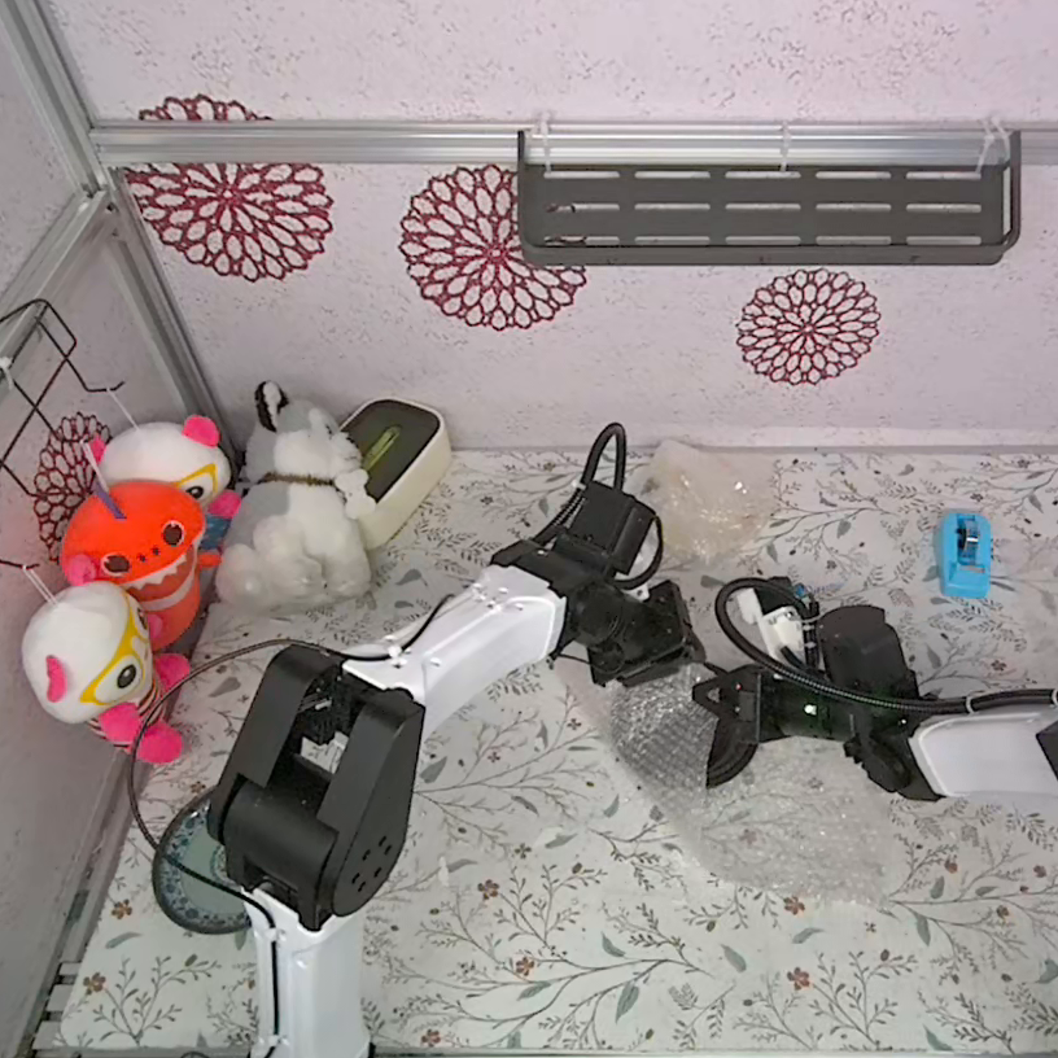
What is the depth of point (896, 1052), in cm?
80.4
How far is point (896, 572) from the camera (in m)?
1.13
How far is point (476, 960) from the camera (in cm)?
84.7
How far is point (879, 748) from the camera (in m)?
0.77
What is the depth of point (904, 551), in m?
1.15
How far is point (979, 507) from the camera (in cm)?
119.0
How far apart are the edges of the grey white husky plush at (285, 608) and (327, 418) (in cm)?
20.8
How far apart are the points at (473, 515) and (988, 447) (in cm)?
67.6
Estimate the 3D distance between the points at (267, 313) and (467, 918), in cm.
70.7
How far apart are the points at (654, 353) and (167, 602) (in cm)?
60.6
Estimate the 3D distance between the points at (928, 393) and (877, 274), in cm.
19.9
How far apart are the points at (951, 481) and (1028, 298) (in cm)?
23.6
